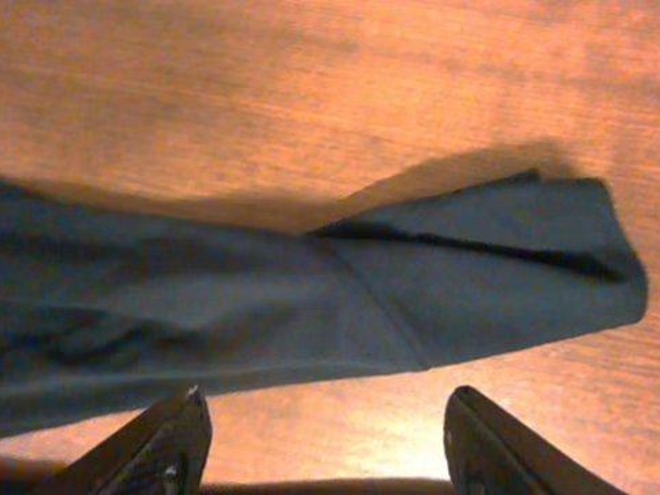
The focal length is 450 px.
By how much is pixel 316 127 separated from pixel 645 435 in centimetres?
21.5

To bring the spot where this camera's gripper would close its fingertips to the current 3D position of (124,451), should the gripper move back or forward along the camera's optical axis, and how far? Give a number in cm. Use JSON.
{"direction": "back", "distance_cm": 3.1}

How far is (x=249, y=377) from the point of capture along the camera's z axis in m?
0.211

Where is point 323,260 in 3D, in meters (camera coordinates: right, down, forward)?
(-0.003, 0.006, 0.203)

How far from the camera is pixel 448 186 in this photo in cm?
21.6

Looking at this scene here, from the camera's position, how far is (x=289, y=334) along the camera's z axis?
20.5cm

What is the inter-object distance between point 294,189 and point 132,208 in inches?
3.18

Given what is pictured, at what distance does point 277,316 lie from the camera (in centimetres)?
20.5

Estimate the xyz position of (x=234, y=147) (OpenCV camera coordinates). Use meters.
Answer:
(-0.047, -0.049, 0.218)

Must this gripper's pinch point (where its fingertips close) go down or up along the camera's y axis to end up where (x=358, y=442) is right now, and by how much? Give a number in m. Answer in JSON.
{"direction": "down", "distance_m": 0.059}

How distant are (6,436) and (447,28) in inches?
11.47

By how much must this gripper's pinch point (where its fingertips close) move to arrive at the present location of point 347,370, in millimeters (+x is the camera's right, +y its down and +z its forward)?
(9, 23, 114)

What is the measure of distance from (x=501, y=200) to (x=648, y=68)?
101mm

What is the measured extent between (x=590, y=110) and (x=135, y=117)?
22.3 centimetres

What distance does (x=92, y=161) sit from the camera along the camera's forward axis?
21.9cm

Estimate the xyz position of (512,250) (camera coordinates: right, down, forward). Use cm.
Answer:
(8.4, 0.2, 20.6)

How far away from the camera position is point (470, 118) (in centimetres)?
21.7

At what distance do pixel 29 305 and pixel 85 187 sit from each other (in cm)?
6.3

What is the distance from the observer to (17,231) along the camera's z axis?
21.7 cm

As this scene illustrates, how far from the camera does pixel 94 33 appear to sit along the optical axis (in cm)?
22.1

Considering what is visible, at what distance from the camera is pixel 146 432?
70mm

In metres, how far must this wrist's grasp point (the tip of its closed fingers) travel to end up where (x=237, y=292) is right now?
0.117
